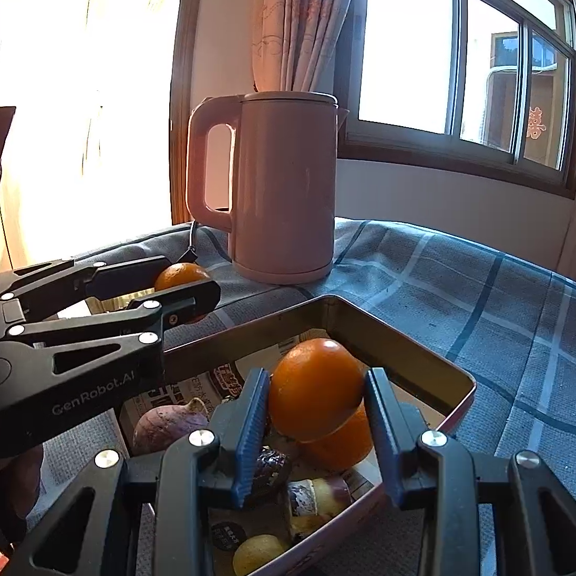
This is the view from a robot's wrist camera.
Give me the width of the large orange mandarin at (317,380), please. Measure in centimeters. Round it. 4
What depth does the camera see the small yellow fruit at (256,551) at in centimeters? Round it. 11
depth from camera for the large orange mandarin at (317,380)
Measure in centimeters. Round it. 11
